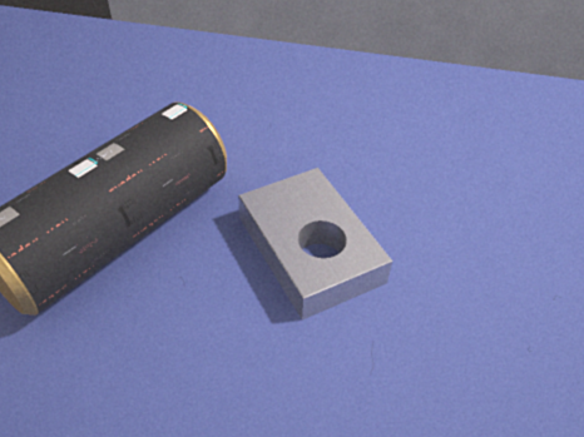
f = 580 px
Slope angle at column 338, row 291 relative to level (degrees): 89
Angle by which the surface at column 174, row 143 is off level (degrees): 30
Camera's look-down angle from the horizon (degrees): 48
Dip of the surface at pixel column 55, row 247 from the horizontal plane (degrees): 53
